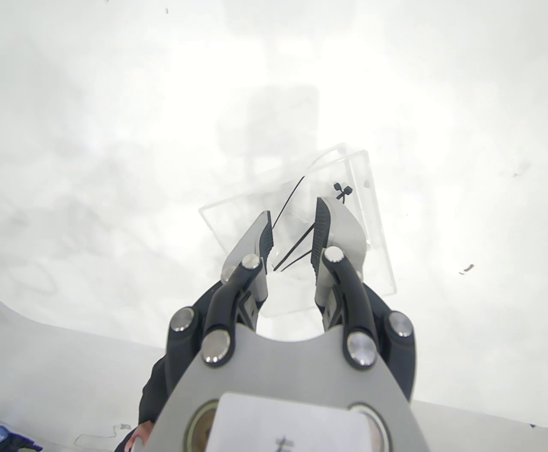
the spot at x=327, y=79 observed depth ... 11.2 cm
depth to the spot at x=345, y=418 ... 4.5 cm
the spot at x=383, y=111 camera depth ... 11.6 cm
depth margin the spot at x=455, y=303 over the spot at x=196, y=72 ... 5.8 cm
the spot at x=461, y=142 z distance from camera ... 11.9 cm
est. distance the spot at x=345, y=418 to the spot at x=427, y=105 ... 14.7 cm
depth at the spot at x=427, y=105 ... 11.3 cm
